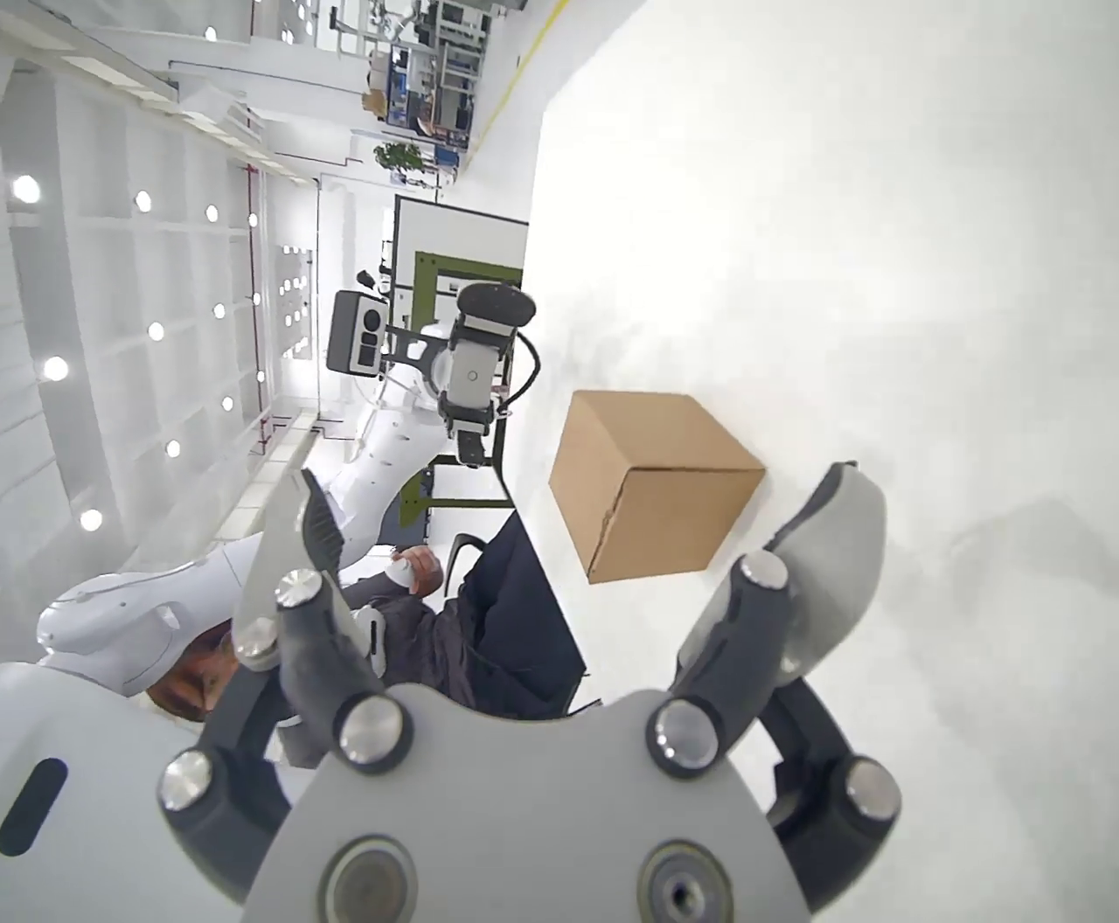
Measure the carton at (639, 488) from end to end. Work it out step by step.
True size ≈ 12.7 cm
Opposite edges: (549, 485), (754, 492)
Size in the image = sqrt((754 - 549)^2 + (492 - 485)^2) = 205 px
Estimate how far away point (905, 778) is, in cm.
13.8
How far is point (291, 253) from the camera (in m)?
6.197
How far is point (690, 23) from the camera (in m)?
0.262
